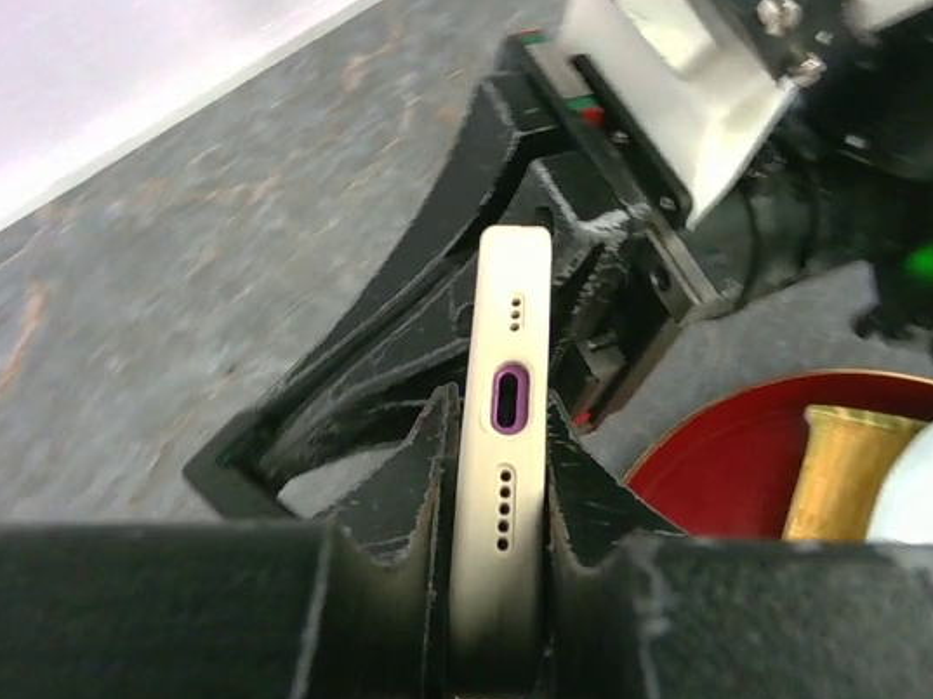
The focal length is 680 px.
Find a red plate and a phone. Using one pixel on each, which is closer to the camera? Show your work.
Red plate: at (720, 477), depth ≈ 34.8 cm
Phone: at (496, 604), depth ≈ 8.5 cm
Compare the depths: 8.5 < 34.8
Closer to the camera: phone
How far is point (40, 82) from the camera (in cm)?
44.6
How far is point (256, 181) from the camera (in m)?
0.466
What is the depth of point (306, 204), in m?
0.455
